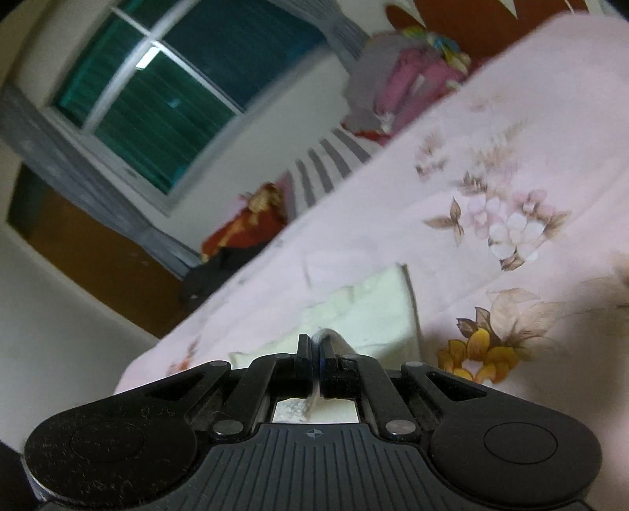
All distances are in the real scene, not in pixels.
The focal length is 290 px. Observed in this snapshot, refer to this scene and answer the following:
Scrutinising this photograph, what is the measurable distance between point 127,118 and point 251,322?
1914 millimetres

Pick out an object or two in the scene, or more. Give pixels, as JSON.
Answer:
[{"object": "window", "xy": [157, 98]}]

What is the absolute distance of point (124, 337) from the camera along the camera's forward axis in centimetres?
221.0

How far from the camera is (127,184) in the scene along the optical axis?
168.4cm

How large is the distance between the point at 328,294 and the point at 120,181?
2.013 m

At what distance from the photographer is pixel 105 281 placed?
201.4cm

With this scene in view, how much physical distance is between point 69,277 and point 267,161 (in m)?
2.044

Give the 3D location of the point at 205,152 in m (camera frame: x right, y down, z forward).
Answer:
(-0.714, -0.784, 1.698)

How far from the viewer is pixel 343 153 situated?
1340 millimetres

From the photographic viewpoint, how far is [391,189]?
39.3 centimetres

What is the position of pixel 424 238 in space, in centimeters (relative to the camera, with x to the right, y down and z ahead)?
(12.0, -3.8, 30.5)

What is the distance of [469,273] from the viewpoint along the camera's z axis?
0.243 meters

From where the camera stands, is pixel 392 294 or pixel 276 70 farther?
pixel 276 70

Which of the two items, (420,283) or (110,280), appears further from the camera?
(110,280)

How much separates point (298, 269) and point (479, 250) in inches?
10.44

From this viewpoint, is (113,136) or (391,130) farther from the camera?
(113,136)

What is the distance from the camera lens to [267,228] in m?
1.225

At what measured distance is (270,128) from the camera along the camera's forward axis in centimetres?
165.9
